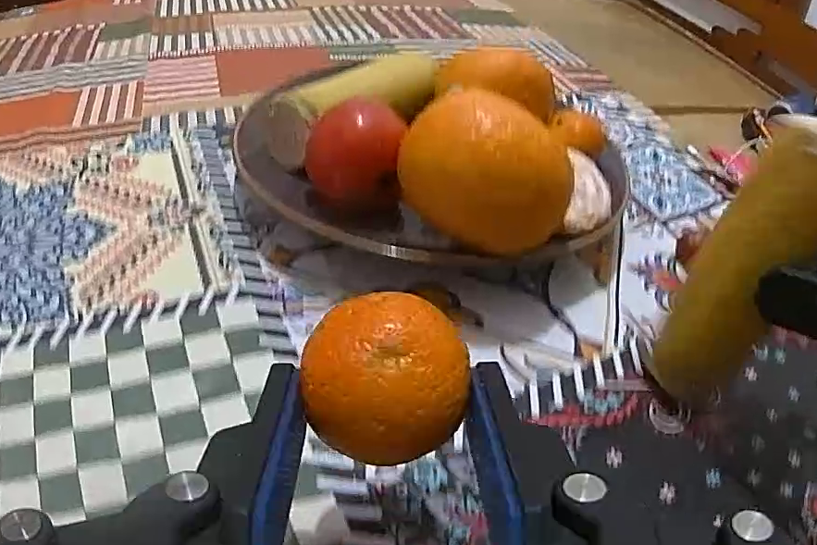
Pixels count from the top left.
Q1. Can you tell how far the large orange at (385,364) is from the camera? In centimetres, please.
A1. 10.6 cm

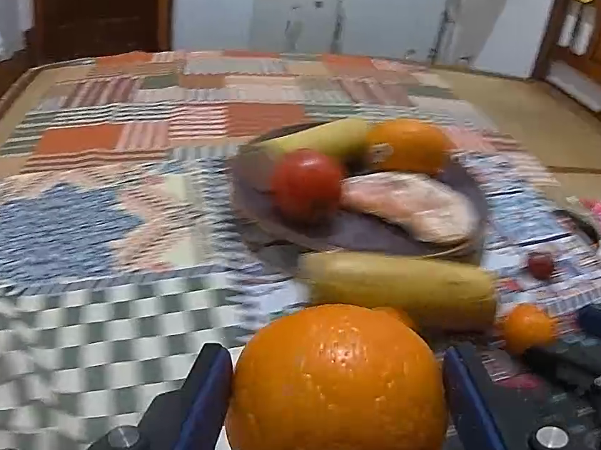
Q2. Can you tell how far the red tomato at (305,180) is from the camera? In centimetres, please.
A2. 26.8 cm

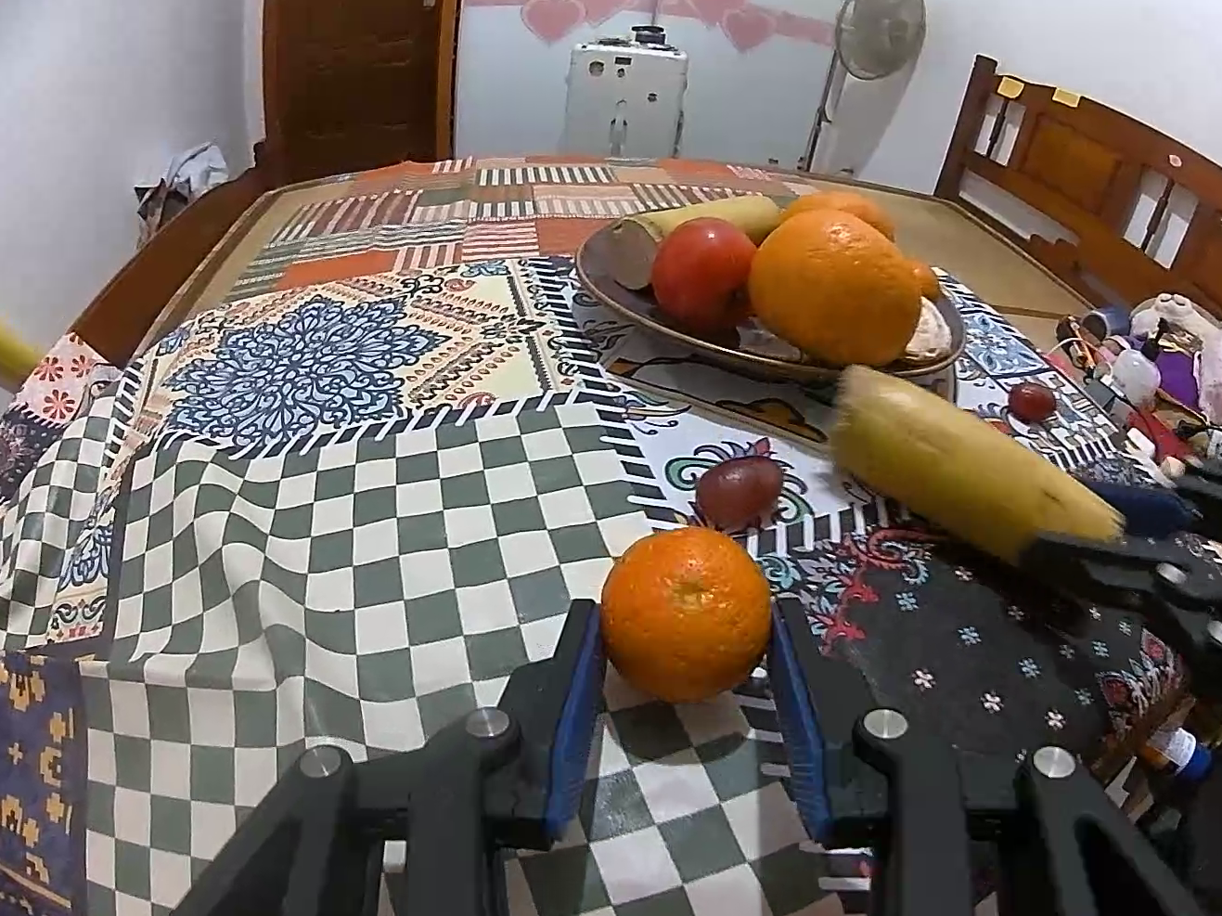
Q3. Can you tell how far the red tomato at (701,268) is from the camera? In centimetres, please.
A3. 21.6 cm

